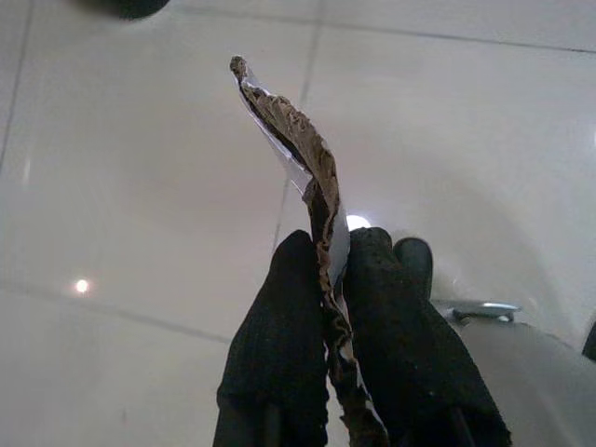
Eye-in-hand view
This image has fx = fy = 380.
1. Does the camera see the spot at pixel (151, 316) from a shorter distance than the spot at pixel (523, 167)? (Y/N)
N.
2. Check: the spot at pixel (580, 237) nearer than 80 cm to camera? (Y/N)
Y.
3. Who is nearer to the camera, the spot at pixel (440, 72) or the spot at pixel (154, 324)?
The spot at pixel (440, 72), I think.
4. I want to know how far the spot at pixel (580, 237) is from the spot at pixel (523, 167).
They're about 12.3 cm apart.
5. Is the spot at pixel (266, 238) less than 39 cm out from the lens? (Y/N)
N.
6. Guess how far the spot at pixel (377, 248) is from the lens.
About 8.0 cm from the camera.
7. How far is the spot at pixel (377, 248) to the spot at pixel (440, 72)?
About 53.9 cm.
